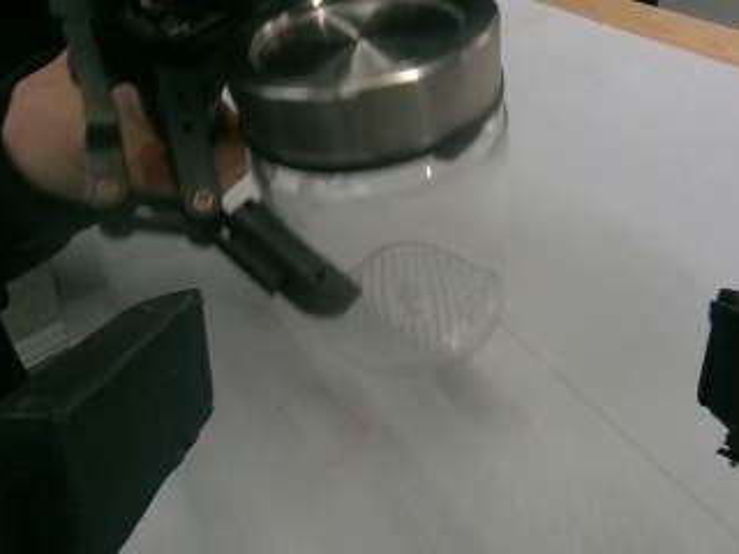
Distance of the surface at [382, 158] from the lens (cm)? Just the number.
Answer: 11.4
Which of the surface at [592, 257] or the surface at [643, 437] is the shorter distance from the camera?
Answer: surface at [643, 437]
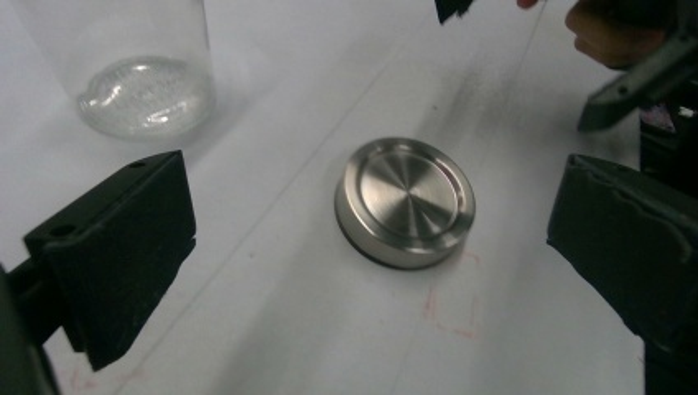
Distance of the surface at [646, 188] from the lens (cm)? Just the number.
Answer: 6.6
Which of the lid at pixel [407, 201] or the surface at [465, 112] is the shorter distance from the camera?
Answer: lid at pixel [407, 201]
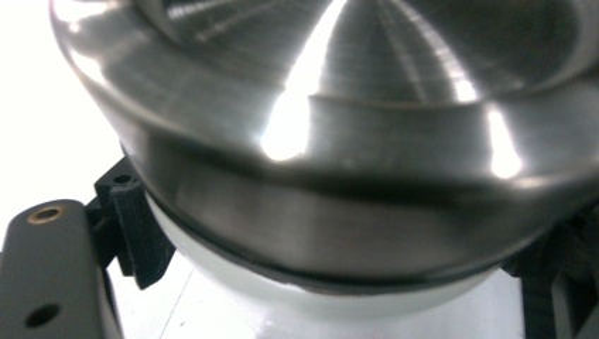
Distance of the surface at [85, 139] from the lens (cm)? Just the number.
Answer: 23.7
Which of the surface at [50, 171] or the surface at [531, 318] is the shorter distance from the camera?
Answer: surface at [531, 318]
